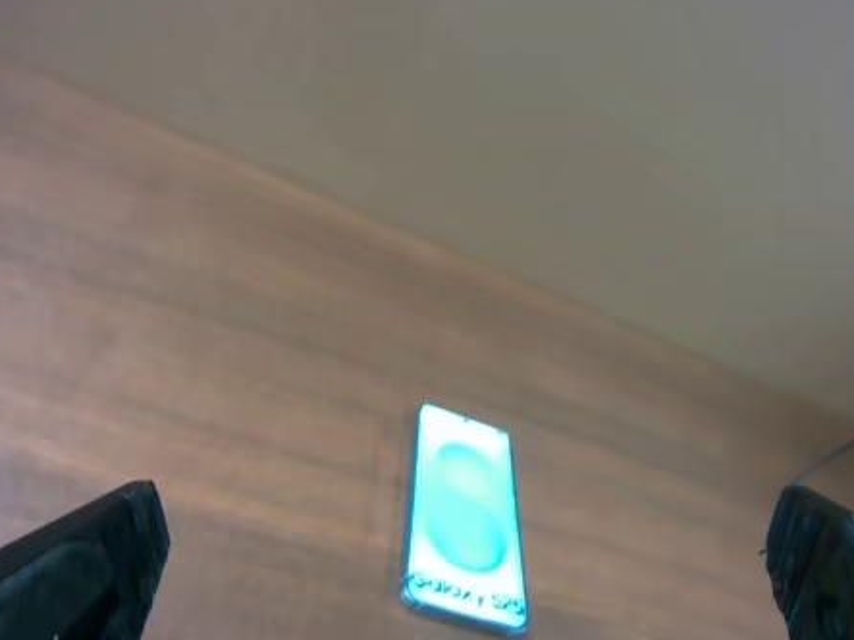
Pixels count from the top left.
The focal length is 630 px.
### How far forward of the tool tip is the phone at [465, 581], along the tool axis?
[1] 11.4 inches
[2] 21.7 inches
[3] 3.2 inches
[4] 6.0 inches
[4]

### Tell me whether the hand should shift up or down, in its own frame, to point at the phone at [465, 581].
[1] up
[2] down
[2]

